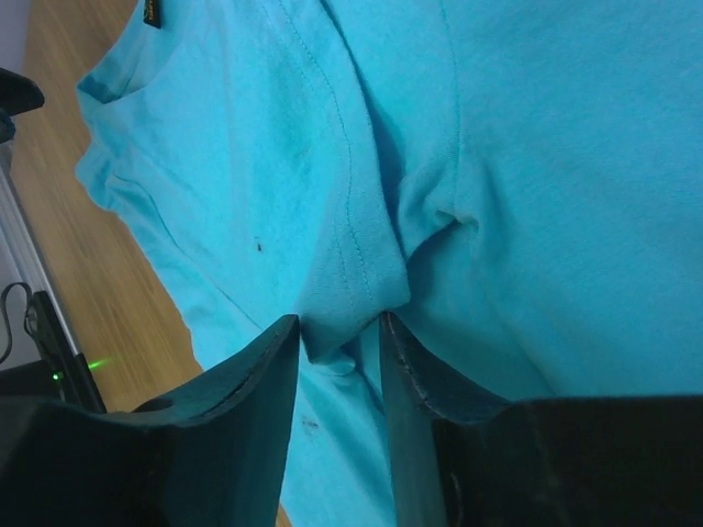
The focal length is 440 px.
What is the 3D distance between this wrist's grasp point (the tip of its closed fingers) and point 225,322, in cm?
9.4

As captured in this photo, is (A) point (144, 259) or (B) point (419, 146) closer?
(B) point (419, 146)

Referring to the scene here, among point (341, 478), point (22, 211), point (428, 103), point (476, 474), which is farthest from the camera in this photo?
point (22, 211)

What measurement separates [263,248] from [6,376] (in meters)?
0.373

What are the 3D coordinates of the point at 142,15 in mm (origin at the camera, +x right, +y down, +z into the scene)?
(-114, -135, 231)

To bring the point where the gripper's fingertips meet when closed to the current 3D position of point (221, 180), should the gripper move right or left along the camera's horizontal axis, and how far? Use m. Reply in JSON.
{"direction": "left", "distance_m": 0.057}

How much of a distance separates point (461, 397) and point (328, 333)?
82 millimetres

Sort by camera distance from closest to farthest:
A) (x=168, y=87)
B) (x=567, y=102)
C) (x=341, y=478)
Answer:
1. (x=567, y=102)
2. (x=341, y=478)
3. (x=168, y=87)

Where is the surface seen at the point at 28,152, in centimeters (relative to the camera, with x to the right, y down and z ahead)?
(-31.3, -11.0, 41.3)

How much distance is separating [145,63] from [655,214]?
0.249 meters

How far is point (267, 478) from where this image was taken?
0.291ft

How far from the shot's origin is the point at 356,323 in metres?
0.147

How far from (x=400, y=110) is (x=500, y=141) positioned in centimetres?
3.4

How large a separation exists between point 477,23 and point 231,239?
5.31 inches

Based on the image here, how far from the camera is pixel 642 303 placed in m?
0.105

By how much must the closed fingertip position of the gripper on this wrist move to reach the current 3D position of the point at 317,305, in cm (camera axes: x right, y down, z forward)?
(-0.7, -0.6, 0.1)

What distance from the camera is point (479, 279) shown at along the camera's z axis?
0.130m

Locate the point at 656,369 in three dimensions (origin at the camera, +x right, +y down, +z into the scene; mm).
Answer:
(75, 25, 106)

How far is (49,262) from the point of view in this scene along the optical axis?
42.9 cm

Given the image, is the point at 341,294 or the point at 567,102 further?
the point at 341,294

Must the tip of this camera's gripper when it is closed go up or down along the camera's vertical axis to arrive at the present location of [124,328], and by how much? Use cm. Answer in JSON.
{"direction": "down", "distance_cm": 2.9}

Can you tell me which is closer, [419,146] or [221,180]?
[419,146]

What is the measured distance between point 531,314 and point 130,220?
249 mm

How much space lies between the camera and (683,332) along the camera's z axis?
0.101 meters

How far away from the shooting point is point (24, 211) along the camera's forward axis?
0.454 metres

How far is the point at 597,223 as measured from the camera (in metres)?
0.108

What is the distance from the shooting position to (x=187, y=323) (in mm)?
243
